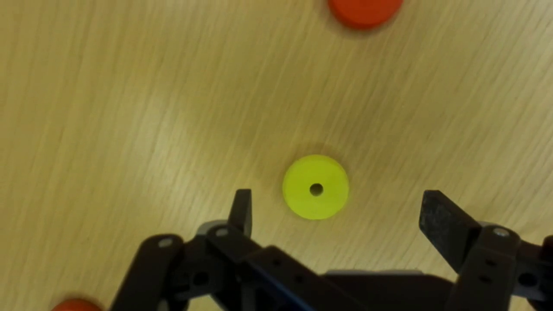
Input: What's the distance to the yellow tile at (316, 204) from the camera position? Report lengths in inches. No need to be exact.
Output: 7 in.
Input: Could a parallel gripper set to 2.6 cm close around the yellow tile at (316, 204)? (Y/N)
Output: N.
